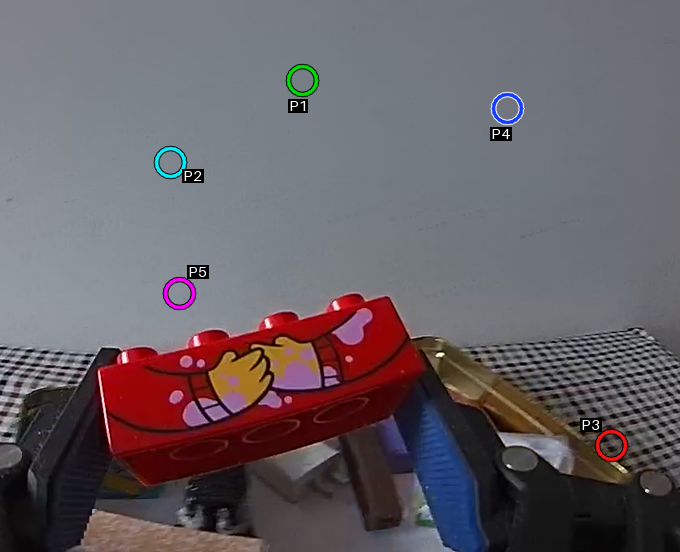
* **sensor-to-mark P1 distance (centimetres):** 38.0
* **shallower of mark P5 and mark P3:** mark P3
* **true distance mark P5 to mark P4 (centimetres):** 33.8
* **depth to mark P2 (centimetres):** 38.5
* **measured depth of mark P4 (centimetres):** 41.8
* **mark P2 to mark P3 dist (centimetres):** 43.3
